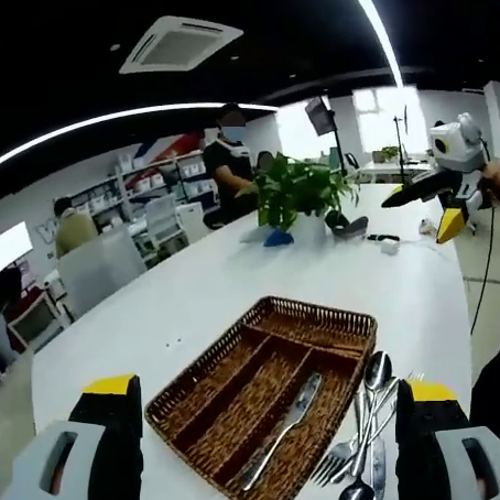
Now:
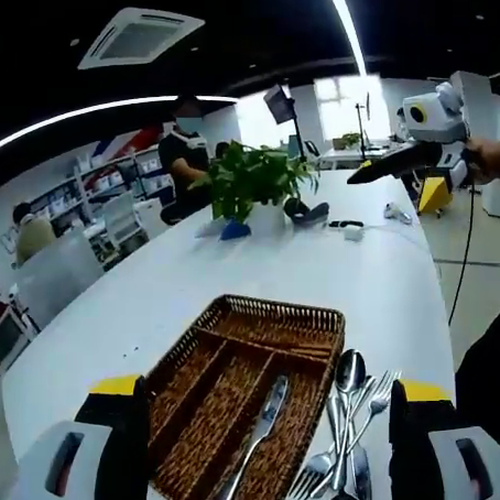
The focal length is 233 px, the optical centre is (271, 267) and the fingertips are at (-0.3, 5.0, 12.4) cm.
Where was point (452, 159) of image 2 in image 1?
[469, 189]
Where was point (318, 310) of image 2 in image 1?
[354, 314]
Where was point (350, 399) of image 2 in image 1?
[375, 396]
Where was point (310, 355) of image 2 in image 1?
[343, 353]
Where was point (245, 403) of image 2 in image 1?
[281, 392]
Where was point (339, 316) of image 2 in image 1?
[372, 321]
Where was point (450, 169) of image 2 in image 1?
[467, 200]
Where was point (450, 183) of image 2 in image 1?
[467, 213]
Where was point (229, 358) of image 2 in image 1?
[270, 353]
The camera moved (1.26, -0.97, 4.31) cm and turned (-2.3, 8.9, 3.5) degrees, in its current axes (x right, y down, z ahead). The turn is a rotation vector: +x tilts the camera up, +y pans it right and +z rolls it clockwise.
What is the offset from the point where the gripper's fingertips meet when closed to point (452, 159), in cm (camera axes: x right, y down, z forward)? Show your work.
Same point in image 1: (469, 189)
Lens distortion: too large to triangulate
Depth by eye ≈ 17.6 cm
Right of the camera ≈ 19.8 cm
Down from the camera ≈ -11.9 cm
From the fingertips = (right, down, depth) - fingertips = (19.8, -11.9, 17.6) - (-0.3, 5.0, 12.4) = (20.1, -16.9, 5.2) cm
Between the fingers? no
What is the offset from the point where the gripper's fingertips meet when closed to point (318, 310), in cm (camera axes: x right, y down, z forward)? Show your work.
Same point in image 1: (354, 314)
Lens distortion: too large to triangulate
Depth by eye ≈ 37.0 cm
Right of the camera ≈ 7.7 cm
Down from the camera ≈ 6.9 cm
From the fingertips = (right, down, depth) - fingertips = (7.7, 6.9, 37.0) - (-0.3, 5.0, 12.4) = (8.0, 1.9, 24.6) cm
Between the fingers? no
